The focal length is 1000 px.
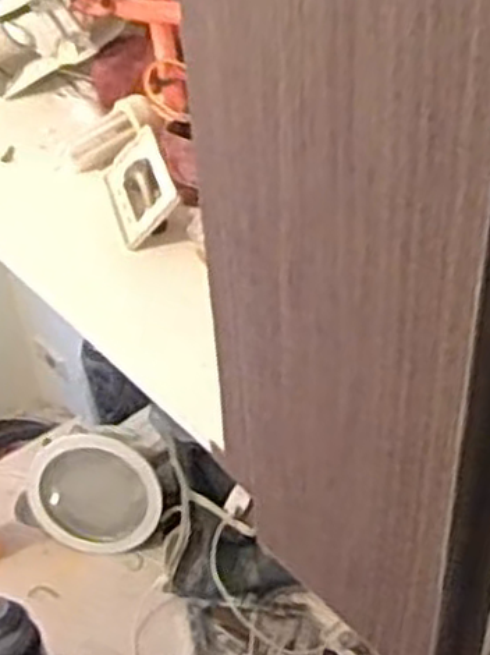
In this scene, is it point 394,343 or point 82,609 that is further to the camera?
point 82,609

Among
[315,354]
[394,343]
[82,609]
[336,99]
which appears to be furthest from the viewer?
[82,609]

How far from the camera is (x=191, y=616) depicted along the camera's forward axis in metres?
1.302

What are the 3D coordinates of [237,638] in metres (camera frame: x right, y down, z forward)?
(-0.010, 0.399, 1.268)

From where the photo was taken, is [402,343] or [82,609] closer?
[402,343]

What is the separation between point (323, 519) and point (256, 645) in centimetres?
72.8

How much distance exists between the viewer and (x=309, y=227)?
456mm

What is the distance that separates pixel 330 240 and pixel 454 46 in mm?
127

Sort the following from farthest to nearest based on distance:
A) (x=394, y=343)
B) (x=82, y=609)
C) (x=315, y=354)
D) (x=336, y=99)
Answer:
1. (x=82, y=609)
2. (x=315, y=354)
3. (x=394, y=343)
4. (x=336, y=99)

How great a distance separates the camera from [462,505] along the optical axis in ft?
1.568

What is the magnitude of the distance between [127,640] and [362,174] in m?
1.052

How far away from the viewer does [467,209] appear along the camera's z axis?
36.5cm

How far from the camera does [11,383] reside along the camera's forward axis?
2.401 metres

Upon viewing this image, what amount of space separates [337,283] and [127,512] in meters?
0.998

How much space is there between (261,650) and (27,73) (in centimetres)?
73.6

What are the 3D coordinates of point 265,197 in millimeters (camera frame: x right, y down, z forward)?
(10, -60, 470)

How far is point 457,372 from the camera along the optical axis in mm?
414

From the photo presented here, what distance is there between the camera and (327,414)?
1.704ft

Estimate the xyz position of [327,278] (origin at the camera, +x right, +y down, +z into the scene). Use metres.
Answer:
(0.039, -0.023, 0.463)

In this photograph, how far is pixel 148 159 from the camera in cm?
92.5

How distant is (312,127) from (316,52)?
3.4cm

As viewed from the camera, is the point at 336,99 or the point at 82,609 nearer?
the point at 336,99

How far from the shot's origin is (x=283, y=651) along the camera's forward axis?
4.085 feet
